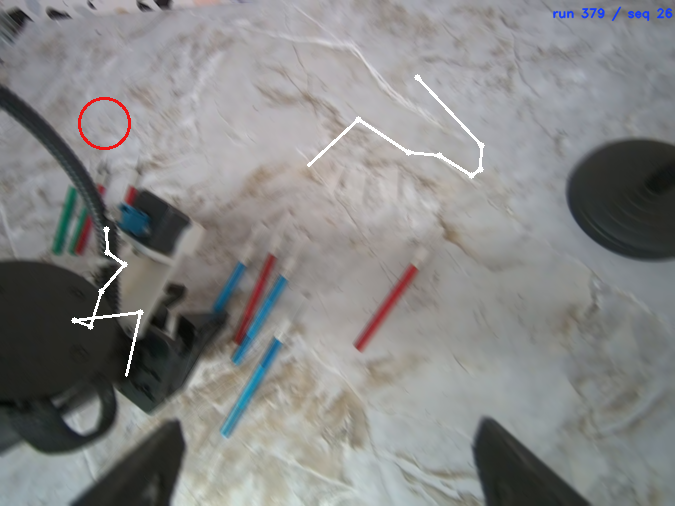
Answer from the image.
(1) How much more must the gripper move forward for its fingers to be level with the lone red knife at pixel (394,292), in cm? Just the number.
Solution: 18.9
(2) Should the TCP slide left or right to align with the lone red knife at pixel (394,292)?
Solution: right
